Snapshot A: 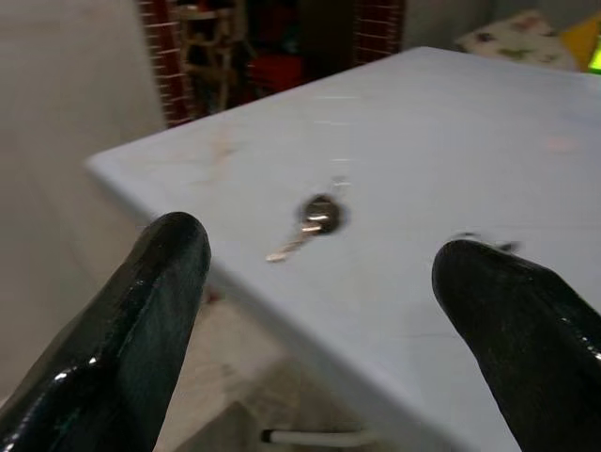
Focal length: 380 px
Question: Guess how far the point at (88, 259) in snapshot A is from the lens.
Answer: It's 0.888 m away.

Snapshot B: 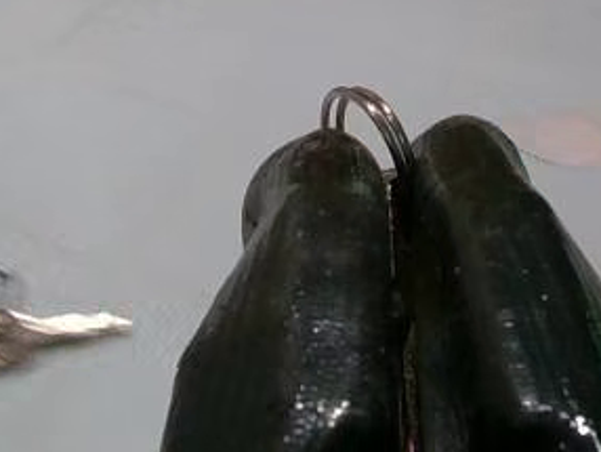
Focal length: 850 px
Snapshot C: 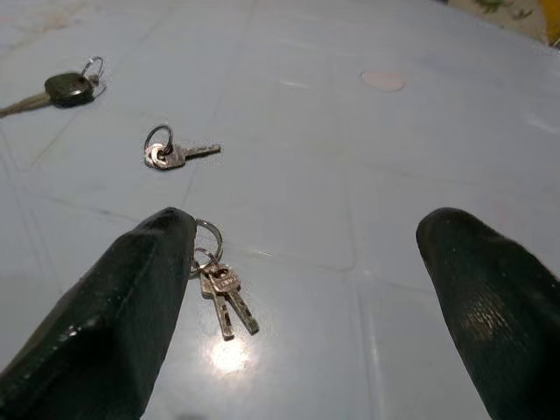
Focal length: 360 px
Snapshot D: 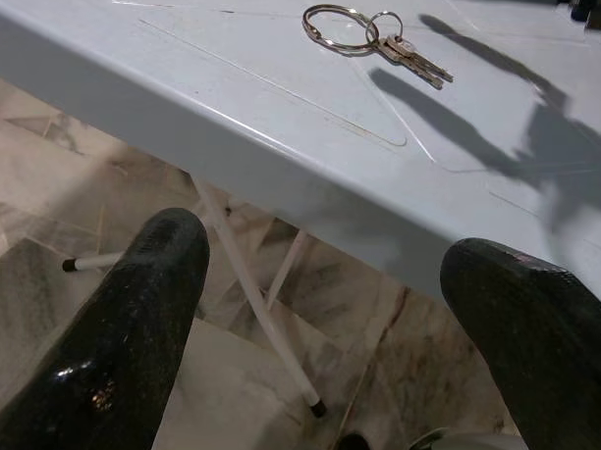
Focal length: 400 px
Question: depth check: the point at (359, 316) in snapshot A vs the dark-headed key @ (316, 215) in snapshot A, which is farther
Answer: My answer is the dark-headed key @ (316, 215) in snapshot A.

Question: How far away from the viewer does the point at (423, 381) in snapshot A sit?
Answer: It's 0.199 m away.

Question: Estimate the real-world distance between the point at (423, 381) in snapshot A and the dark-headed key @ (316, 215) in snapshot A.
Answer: They're about 0.149 m apart.

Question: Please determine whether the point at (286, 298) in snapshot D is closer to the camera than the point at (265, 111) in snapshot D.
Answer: no

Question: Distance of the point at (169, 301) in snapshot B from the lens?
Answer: Around 0.306 m.

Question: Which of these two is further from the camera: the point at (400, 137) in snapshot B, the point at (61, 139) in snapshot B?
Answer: The point at (61, 139) in snapshot B is the more distant one.

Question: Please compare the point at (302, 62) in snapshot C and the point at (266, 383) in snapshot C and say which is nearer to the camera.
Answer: The point at (266, 383) in snapshot C is closest.

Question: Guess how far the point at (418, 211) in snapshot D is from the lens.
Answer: It's 0.159 m away.

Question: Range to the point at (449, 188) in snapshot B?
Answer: I'd say 0.082 m.

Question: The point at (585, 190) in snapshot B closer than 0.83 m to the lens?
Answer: yes

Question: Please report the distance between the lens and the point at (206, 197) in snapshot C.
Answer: Depth: 0.233 m.

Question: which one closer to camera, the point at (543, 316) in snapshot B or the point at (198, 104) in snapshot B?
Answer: Looks like the point at (543, 316) in snapshot B.

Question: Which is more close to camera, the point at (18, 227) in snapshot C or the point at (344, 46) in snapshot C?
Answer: The point at (18, 227) in snapshot C, I think.

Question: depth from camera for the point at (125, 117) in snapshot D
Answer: I'd say 0.179 m.

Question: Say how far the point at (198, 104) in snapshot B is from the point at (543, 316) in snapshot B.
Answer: 0.364 m or so.

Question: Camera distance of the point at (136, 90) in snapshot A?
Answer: That's 0.846 m.

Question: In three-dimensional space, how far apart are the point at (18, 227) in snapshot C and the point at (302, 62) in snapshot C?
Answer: About 0.318 m.

